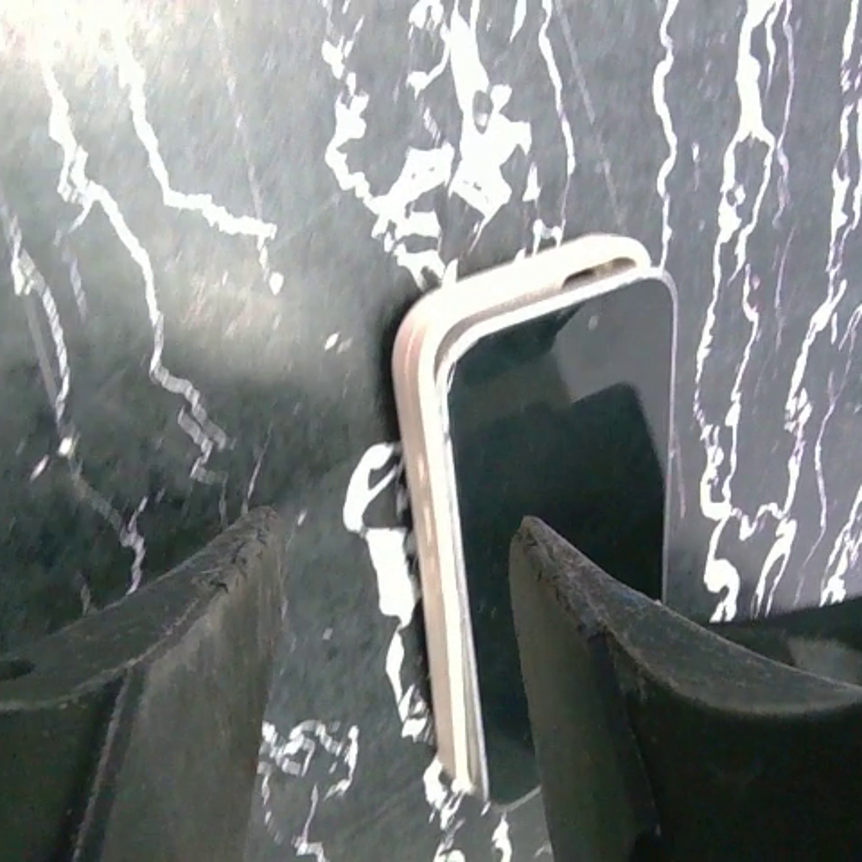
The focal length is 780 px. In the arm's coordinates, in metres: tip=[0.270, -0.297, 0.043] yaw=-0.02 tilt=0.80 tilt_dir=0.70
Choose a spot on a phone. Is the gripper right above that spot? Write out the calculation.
Phone: pixel (534, 349)
Where the gripper would land: (321, 485)
Error right in the picture ≈ 0.045 m
Error up in the picture ≈ 0.026 m
Picture right, in the arm's axes = (cos(yaw), sin(yaw)) = (cos(-0.02), sin(-0.02)) = (1.000, -0.020)
Picture up, in the arm's axes = (-sin(yaw), cos(yaw)) = (0.020, 1.000)
Move = error right × picture right + error up × picture up = 0.045 × (1.000, -0.020) + 0.026 × (0.020, 1.000) = (0.046, 0.025) m
New position = tip + move = (0.270, -0.297) + (0.046, 0.025) = (0.316, -0.272) m
Distance to move = √(0.046² + 0.025²) = 0.052 m
Lined up (within 0.02 m)? 0.052 ≥ 0.02, so no
